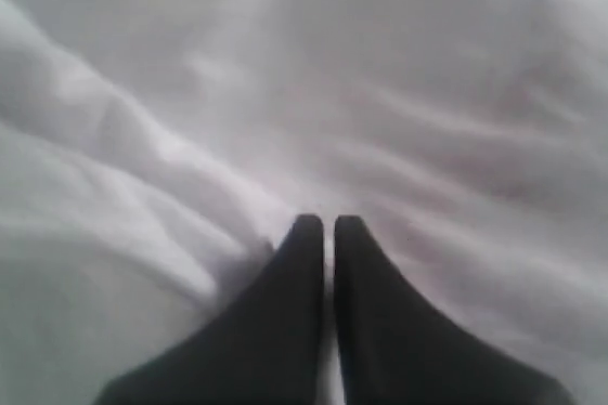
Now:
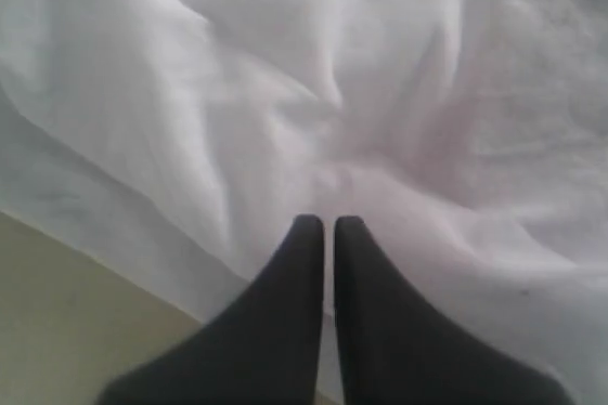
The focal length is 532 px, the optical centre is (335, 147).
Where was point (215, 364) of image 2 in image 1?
on the gripper
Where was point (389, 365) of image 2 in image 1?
on the gripper
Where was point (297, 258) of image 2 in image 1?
on the gripper
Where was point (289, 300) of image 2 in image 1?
on the gripper
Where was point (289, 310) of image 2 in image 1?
on the gripper
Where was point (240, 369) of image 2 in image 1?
on the gripper
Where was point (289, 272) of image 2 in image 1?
on the gripper
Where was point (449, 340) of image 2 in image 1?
on the gripper
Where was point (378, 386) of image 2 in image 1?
on the gripper
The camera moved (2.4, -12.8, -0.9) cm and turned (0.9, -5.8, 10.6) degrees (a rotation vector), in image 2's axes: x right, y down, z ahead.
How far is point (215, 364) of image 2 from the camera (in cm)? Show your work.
In image 1: it moves with the camera, so can't triangulate
Depth by eye ≈ 6.1 cm
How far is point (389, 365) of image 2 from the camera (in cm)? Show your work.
In image 1: it moves with the camera, so can't triangulate
Depth by eye ≈ 6.3 cm
